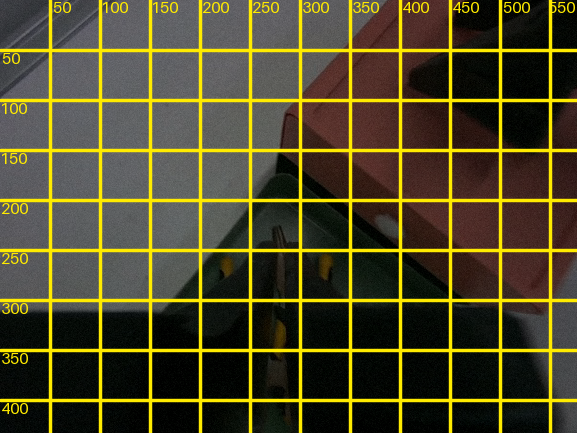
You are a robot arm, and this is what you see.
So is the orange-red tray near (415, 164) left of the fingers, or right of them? It's right for the orange-red tray near (415, 164).
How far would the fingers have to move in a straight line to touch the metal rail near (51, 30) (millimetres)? About 359 mm from the metal rail near (51, 30).
